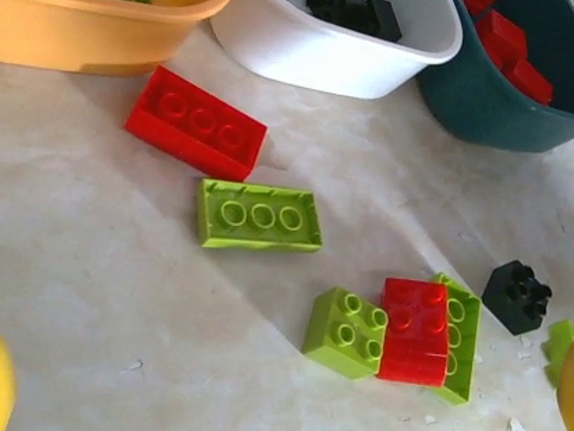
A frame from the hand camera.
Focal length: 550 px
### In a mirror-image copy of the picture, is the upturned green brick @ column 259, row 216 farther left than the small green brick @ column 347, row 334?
No.

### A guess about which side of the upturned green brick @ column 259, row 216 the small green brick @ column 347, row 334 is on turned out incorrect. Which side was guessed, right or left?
Left.

